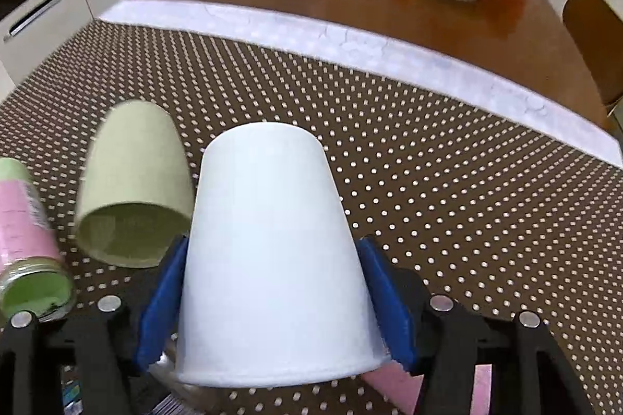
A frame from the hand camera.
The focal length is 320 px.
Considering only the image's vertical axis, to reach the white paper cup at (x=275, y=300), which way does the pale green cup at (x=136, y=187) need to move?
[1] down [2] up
[1] down
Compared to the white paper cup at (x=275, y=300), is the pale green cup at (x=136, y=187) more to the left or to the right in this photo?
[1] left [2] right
[1] left
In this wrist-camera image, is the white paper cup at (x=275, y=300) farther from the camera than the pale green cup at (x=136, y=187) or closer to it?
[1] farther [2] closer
[2] closer
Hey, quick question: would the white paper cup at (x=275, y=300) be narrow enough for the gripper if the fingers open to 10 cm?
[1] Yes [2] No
[1] Yes
